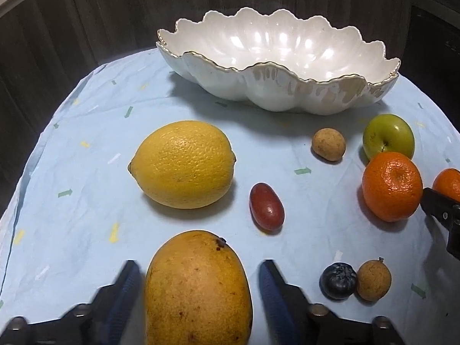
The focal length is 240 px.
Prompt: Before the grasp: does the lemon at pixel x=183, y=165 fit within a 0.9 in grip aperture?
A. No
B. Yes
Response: A

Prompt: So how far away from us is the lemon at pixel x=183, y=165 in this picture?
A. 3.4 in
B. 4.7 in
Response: B

